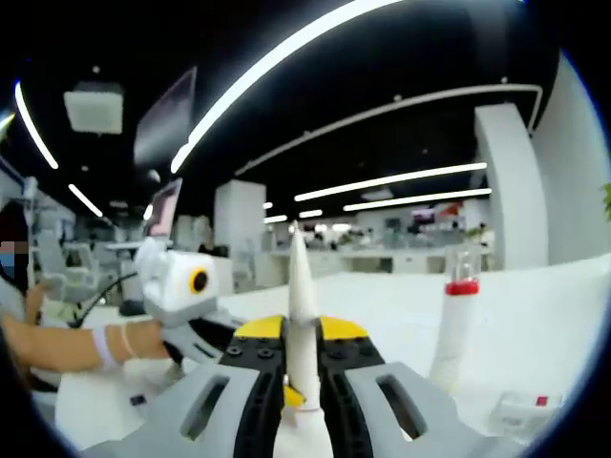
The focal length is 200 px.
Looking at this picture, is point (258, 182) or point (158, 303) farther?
point (258, 182)

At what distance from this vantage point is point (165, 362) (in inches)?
7.76

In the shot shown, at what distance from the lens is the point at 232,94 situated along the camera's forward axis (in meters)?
1.79

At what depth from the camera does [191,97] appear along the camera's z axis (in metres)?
0.55

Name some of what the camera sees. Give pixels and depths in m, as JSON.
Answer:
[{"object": "red-collared bottle", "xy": [452, 326], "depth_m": 0.136}]

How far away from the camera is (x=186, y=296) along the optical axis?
0.15m

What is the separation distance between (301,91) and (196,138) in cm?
169.6

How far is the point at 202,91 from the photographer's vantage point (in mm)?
1913

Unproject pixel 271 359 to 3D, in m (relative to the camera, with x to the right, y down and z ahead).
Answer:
(-0.012, 0.051, 0.067)

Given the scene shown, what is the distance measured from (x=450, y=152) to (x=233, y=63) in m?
4.09

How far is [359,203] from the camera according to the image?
5295 millimetres

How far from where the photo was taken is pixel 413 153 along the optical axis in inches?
136.69

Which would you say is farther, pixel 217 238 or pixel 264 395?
pixel 217 238

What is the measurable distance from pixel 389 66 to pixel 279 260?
3.37 meters

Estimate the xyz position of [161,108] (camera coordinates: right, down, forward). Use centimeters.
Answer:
(-64.9, -55.4, 63.9)

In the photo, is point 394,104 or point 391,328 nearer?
point 391,328

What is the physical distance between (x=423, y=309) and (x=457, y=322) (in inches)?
12.45

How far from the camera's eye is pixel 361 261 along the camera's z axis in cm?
280.7
